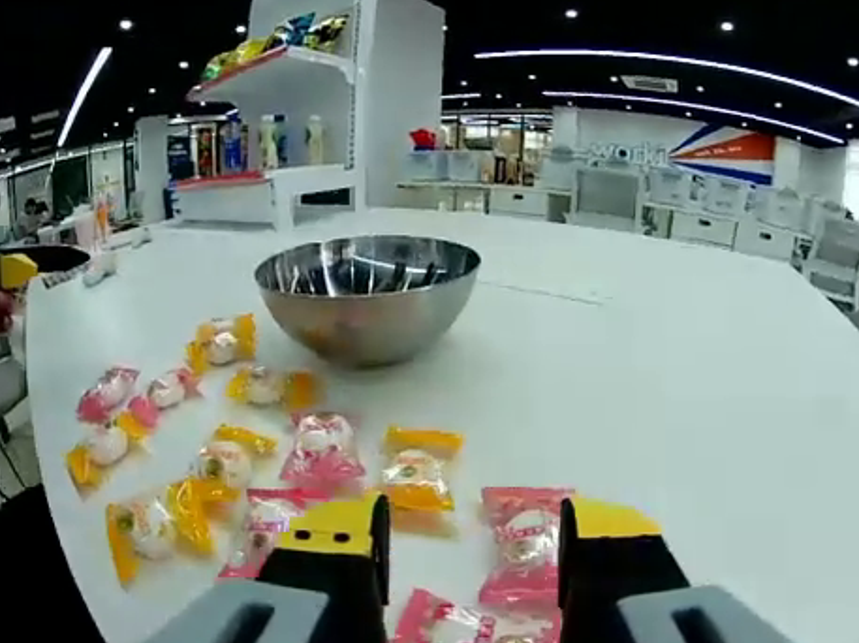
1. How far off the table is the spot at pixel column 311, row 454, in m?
0.015 meters
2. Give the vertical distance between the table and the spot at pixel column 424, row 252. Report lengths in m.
0.081 meters
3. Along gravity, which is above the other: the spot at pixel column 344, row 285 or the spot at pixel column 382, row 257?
the spot at pixel column 382, row 257
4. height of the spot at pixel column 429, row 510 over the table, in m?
0.000 meters
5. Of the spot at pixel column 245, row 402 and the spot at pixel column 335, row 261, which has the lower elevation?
the spot at pixel column 245, row 402
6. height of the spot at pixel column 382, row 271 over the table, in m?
0.064 meters
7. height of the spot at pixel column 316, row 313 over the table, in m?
0.075 meters
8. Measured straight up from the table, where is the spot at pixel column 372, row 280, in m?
0.056 meters
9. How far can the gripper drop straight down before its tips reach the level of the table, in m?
0.078 meters
